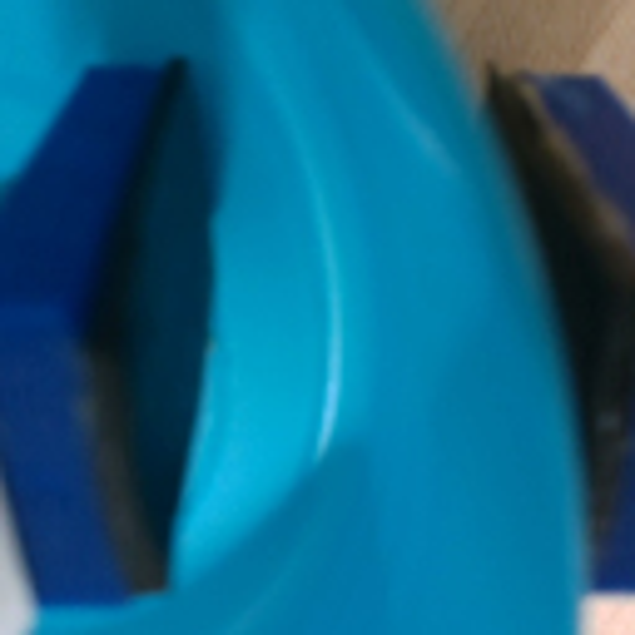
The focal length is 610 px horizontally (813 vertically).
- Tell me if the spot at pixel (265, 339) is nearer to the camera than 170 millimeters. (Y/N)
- Y
